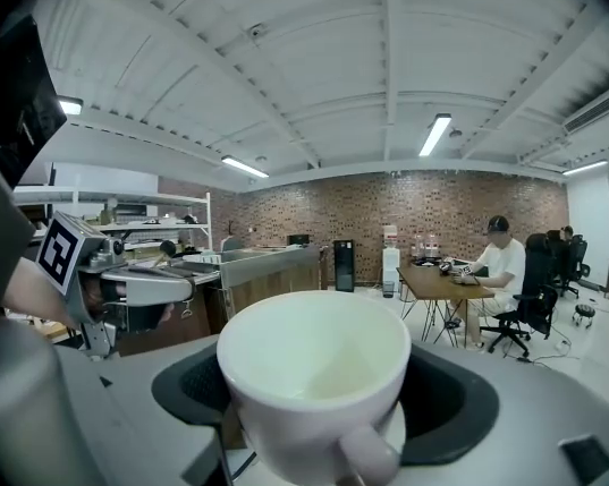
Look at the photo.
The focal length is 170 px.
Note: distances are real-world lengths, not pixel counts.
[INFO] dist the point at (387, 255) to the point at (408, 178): 168.6 cm
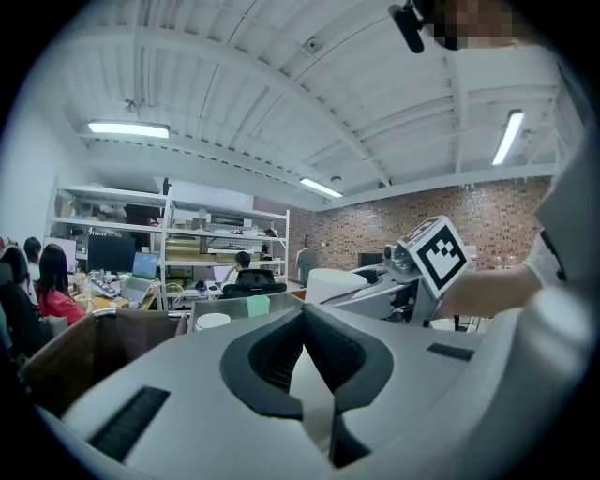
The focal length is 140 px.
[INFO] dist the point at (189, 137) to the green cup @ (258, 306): 269.5 cm
